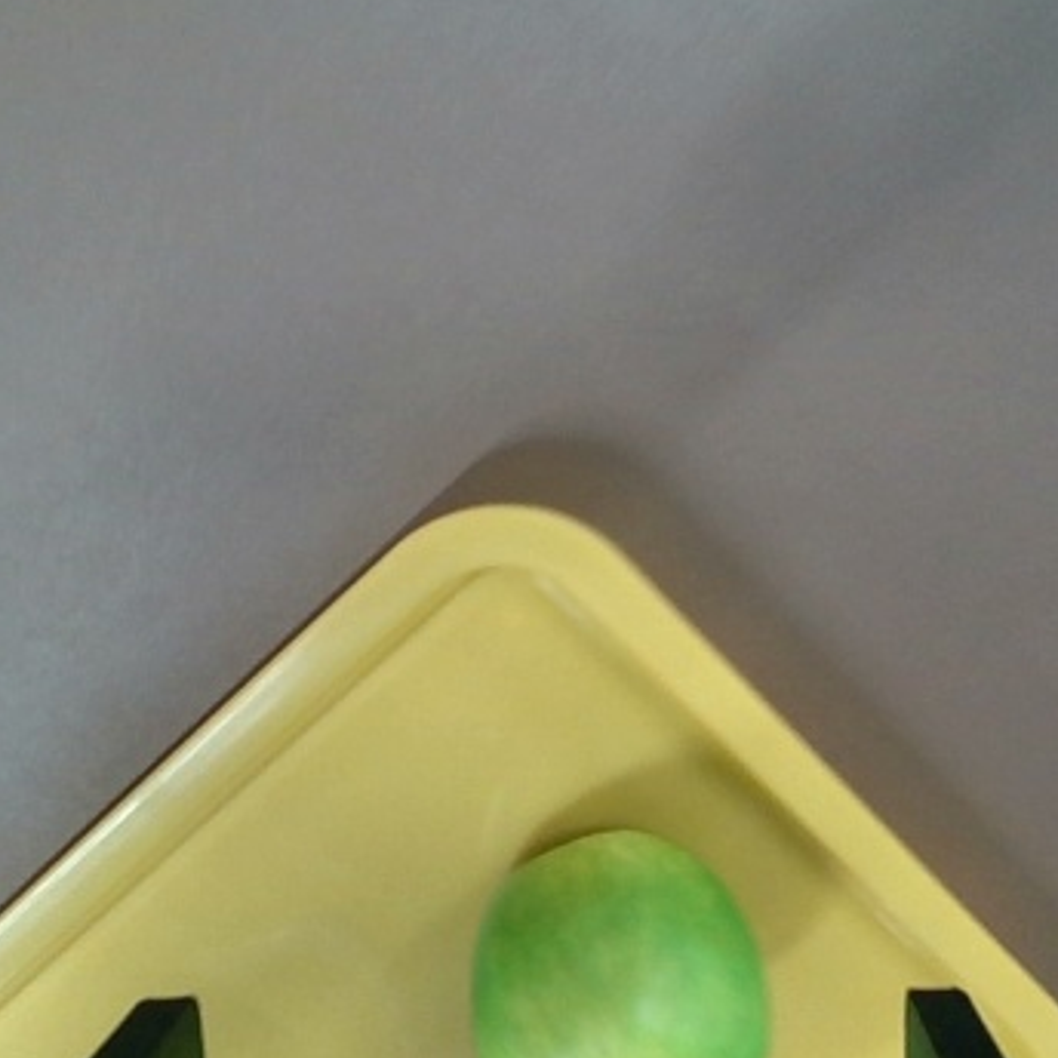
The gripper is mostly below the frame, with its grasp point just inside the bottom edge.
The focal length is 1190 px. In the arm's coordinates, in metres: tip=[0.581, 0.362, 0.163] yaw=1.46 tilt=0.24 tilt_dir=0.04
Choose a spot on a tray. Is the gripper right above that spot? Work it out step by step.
Tray: at (499, 693)
Where the gripper would land: (564, 603)
Offset right in the picture ≈ -0.018 m
Offset up in the picture ≈ -0.026 m
Picture right, in the arm's axes = (cos(yaw), sin(yaw)) = (cos(1.46), sin(1.46)) = (0.111, 0.994)
Picture up, in the arm's axes = (-sin(yaw), cos(yaw)) = (-0.994, 0.111)
Move = offset right × picture right + offset up × picture up = -0.018 × (0.111, 0.994) + (-0.026) × (-0.994, 0.111) = (0.024, -0.021) m
New position = tip + move = (0.581, 0.362) + (0.024, -0.021) = (0.605, 0.341) m
Length of the move = √(0.024² + (-0.021)²) = 0.032 m
Lined up (within 0.02 m)? 0.032 ≥ 0.02, so no
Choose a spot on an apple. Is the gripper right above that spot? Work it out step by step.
Apple: at (616, 976)
Where the gripper would land: (564, 603)
Offset right in the picture ≈ 0.011 m
Offset up in the picture ≈ -0.073 m
Picture right, in the arm's axes = (cos(yaw), sin(yaw)) = (cos(1.46), sin(1.46)) = (0.111, 0.994)
Picture up, in the arm's axes = (-sin(yaw), cos(yaw)) = (-0.994, 0.111)
Move = offset right × picture right + offset up × picture up = 0.011 × (0.111, 0.994) + (-0.073) × (-0.994, 0.111) = (0.074, 0.003) m
New position = tip + move = (0.581, 0.362) + (0.074, 0.003) = (0.655, 0.365) m
Length of the move = √(0.074² + 0.003²) = 0.074 m
Lined up (within 0.02 m)? 0.074 ≥ 0.02, so no
